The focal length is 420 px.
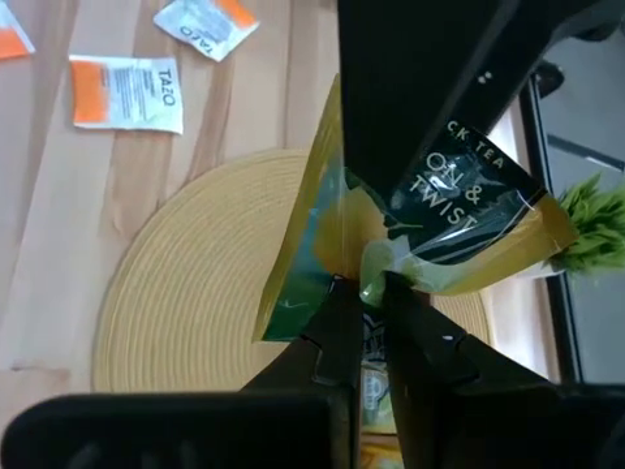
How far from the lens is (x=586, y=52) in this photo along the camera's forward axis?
2.458 m

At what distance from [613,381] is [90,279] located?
7.206ft

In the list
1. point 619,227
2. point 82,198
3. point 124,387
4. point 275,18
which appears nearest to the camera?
point 124,387

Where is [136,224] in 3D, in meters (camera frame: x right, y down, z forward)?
(-0.134, -0.008, 0.331)

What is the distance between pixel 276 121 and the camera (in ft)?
1.336

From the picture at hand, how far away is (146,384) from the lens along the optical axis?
30.2 centimetres

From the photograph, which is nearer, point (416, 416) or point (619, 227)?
point (416, 416)

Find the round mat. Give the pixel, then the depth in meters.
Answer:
[184, 274], 0.335 meters

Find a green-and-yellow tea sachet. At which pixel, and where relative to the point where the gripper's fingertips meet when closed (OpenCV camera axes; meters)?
(444,215), offset (0.011, -0.021, -0.021)

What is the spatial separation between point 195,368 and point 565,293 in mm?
431

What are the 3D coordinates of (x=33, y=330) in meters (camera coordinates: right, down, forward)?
(-0.183, 0.063, 0.288)

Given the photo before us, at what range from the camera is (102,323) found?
30.4 centimetres

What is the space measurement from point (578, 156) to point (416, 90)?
8.181 feet

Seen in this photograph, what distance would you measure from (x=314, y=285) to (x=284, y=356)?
0.033 m

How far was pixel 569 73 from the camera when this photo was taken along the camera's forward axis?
7.569 ft

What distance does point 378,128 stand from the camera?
0.254 feet

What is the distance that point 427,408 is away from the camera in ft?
0.232

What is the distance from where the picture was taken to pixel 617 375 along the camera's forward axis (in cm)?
181.6

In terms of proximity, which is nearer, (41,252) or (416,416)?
(416,416)
